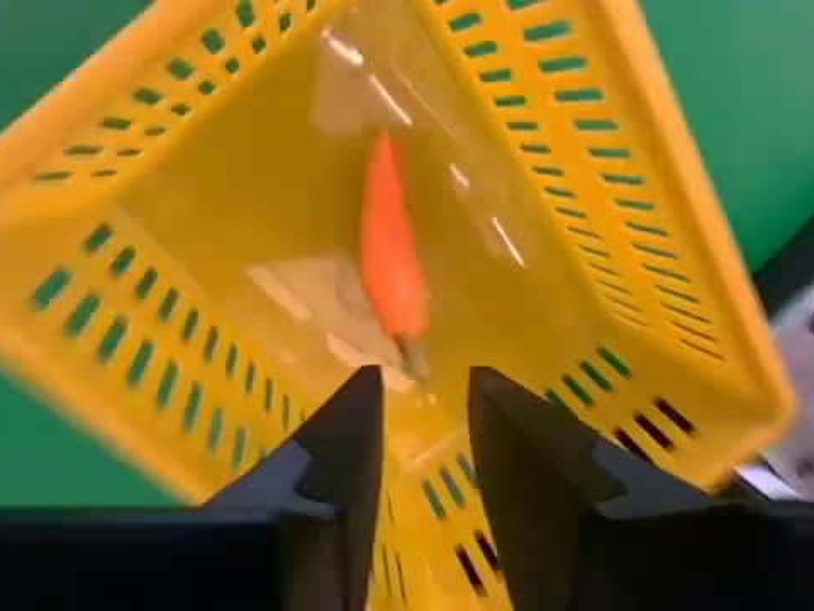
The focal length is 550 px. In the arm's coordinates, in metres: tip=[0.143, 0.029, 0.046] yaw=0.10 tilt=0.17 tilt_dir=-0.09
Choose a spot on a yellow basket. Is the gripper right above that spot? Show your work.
Yellow basket: at (126, 252)
Where the gripper would land: (397, 312)
Gap right in the picture ≈ -0.066 m
Gap up in the picture ≈ 0.020 m
Picture right, in the arm's axes = (cos(yaw), sin(yaw)) = (cos(0.10), sin(0.10)) = (0.995, 0.100)
Picture up, in the arm's axes = (-sin(yaw), cos(yaw)) = (-0.100, 0.995)
Move = gap right × picture right + gap up × picture up = -0.066 × (0.995, 0.100) + 0.020 × (-0.100, 0.995) = (-0.068, 0.013) m
New position = tip + move = (0.143, 0.029) + (-0.068, 0.013) = (0.075, 0.042) m
Length of the move = √((-0.068)² + 0.013²) = 0.069 m
Lined up (within 0.02 m)? 0.069 ≥ 0.02, so no
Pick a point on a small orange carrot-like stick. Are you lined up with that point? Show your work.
Small orange carrot-like stick: at (394, 282)
Where the gripper would land: (397, 312)
Gap right in the picture ≈ 0.000 m
Gap up in the picture ≈ 0.009 m
Picture right, in the arm's axes = (cos(yaw), sin(yaw)) = (cos(0.10), sin(0.10)) = (0.995, 0.100)
Picture up, in the arm's axes = (-sin(yaw), cos(yaw)) = (-0.100, 0.995)
Move = gap right × picture right + gap up × picture up = 0.000 × (0.995, 0.100) + 0.009 × (-0.100, 0.995) = (-0.001, 0.009) m
New position = tip + move = (0.143, 0.029) + (-0.001, 0.009) = (0.142, 0.038) m
Length of the move = √((-0.001)² + 0.009²) = 0.009 m
Lined up (within 0.02 m)? 0.009 < 0.02, so yes
